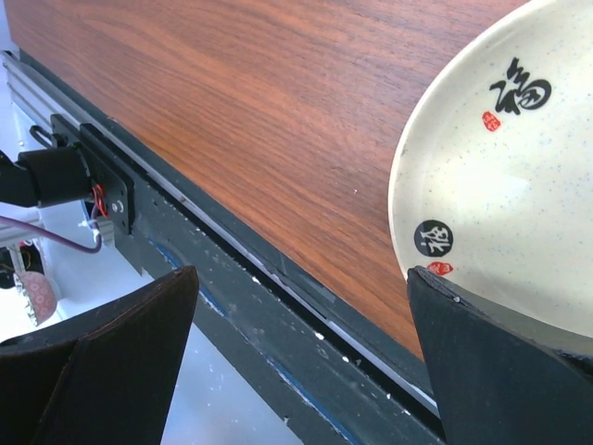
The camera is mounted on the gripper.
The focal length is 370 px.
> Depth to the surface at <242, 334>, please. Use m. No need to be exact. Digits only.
0.31
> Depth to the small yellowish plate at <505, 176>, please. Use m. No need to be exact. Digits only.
0.14
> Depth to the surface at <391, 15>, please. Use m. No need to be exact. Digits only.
0.16
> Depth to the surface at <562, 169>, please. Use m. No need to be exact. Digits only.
0.13
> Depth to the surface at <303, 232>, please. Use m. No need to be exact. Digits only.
0.23
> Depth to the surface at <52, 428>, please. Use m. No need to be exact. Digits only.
0.07
